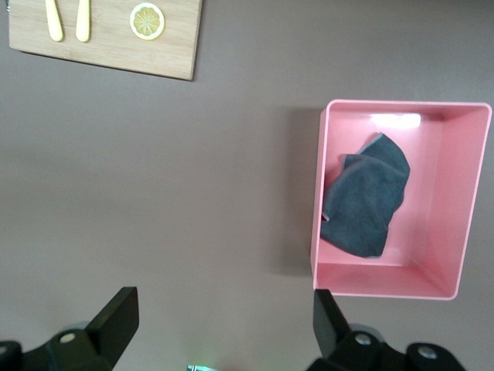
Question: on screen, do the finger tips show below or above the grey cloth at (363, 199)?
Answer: Below.

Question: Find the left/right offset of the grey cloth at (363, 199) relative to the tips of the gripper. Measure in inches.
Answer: Right: 8.8 inches.

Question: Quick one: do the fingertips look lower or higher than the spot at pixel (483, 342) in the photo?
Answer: Higher.

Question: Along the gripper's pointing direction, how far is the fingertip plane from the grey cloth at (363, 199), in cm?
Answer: 38.1 centimeters.

